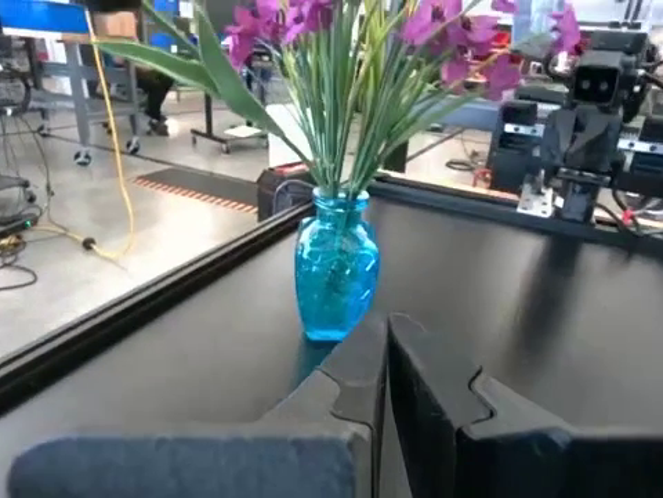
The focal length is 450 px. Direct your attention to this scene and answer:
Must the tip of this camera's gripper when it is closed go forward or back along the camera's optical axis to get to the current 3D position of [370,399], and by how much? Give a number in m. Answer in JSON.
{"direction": "back", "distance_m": 0.045}

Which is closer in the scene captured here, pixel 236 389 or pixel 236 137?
pixel 236 389

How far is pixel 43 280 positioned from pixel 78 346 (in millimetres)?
2085

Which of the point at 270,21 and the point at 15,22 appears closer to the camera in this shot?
the point at 270,21

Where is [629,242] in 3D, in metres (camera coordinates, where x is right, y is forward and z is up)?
(0.435, 0.635, 0.009)

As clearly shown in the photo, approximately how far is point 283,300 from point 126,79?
4510 millimetres

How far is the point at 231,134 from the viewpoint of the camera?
183.76 inches

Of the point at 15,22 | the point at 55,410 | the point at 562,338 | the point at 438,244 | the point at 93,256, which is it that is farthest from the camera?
the point at 15,22

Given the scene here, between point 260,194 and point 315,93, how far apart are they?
90.24 inches

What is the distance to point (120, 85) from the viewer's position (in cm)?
427.8

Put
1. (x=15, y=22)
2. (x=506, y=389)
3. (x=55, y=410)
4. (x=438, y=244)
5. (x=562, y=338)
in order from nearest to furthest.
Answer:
(x=506, y=389) → (x=55, y=410) → (x=562, y=338) → (x=438, y=244) → (x=15, y=22)

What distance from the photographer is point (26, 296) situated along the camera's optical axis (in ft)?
6.427

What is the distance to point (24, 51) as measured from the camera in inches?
156.18

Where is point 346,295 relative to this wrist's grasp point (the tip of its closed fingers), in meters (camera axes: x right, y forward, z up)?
(-0.002, 0.253, -0.017)

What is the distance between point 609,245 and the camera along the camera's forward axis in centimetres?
63.7

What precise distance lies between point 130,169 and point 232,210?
1.293 m

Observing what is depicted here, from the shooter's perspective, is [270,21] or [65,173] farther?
[65,173]

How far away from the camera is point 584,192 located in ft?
2.139

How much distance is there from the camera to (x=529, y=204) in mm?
725

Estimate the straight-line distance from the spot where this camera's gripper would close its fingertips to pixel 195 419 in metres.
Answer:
0.242

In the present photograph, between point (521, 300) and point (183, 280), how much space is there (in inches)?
13.99

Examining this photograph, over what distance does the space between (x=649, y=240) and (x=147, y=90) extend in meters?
5.145

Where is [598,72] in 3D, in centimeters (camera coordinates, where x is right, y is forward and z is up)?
(28.4, 46.3, 18.7)

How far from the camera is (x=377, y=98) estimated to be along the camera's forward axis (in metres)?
0.314

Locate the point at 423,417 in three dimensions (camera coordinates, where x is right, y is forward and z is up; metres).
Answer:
(0.015, 0.073, -0.028)

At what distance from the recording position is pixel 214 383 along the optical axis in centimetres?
33.8

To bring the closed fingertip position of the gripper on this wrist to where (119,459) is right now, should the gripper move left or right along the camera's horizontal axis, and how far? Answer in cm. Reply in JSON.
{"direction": "left", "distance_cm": 3.1}
